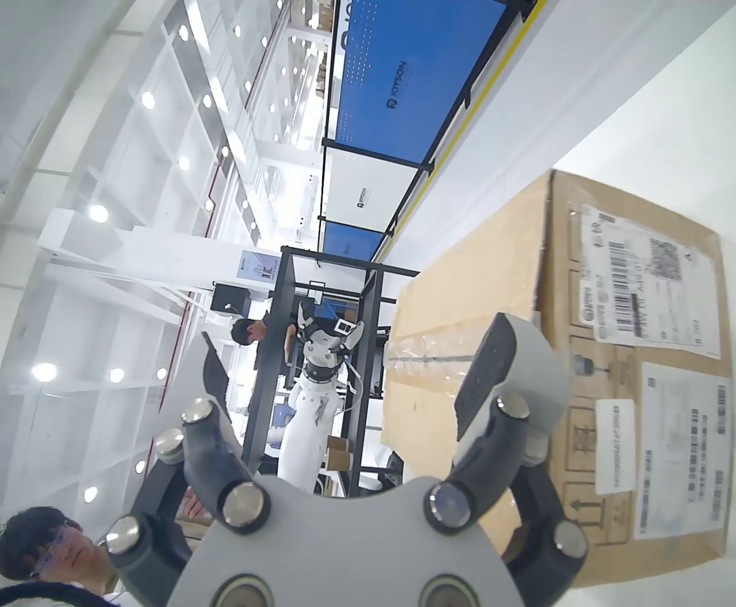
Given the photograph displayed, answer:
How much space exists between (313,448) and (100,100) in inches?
168.55

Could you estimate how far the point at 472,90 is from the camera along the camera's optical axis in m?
2.011

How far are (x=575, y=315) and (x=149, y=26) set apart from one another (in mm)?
4949

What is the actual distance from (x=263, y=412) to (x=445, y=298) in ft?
2.641

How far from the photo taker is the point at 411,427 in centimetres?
33.9

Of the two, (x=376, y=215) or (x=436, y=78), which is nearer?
(x=436, y=78)

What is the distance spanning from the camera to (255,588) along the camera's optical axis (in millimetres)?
48

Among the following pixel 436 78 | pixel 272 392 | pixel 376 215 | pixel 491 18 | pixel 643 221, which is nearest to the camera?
pixel 643 221

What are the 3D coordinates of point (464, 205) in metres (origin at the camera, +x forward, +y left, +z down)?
(1.950, -0.751, -0.703)

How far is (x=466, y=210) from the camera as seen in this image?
6.314 ft

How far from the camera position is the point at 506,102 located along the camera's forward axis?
1587 mm

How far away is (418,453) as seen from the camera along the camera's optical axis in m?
0.305

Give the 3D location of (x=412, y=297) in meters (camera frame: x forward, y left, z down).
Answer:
(0.414, -0.078, -0.009)

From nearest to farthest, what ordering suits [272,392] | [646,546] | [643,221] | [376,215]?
[646,546]
[643,221]
[272,392]
[376,215]

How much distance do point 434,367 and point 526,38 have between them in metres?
2.141

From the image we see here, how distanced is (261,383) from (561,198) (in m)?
0.855

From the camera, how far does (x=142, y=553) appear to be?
0.180ft

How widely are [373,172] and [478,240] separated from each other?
111.40 inches

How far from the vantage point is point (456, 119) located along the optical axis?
2.222 m

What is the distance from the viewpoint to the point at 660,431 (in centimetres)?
16.5

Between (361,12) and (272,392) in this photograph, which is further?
(361,12)

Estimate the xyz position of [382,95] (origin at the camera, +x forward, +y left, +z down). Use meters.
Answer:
(2.058, -0.178, -1.605)
